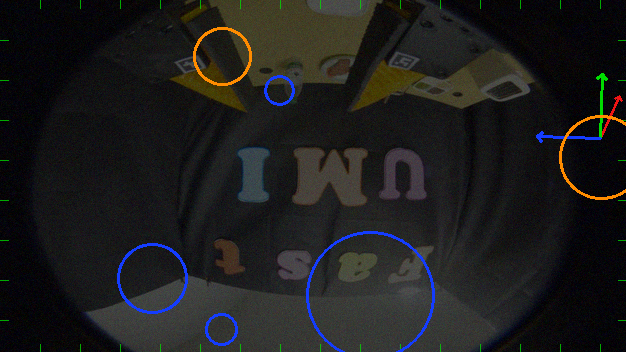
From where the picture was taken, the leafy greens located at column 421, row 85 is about sixty-one centimetres away.
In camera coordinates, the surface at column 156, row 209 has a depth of seventy-four centimetres.
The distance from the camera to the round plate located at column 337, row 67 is sixty centimetres.
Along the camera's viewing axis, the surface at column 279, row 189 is ninety-one centimetres out.
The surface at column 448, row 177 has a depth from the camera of eighty-nine centimetres.
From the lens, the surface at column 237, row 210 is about ninety-three centimetres away.
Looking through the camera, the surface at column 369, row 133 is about eighty-nine centimetres away.
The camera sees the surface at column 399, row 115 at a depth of eighty-nine centimetres.
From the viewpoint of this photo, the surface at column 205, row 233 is ninety-four centimetres away.
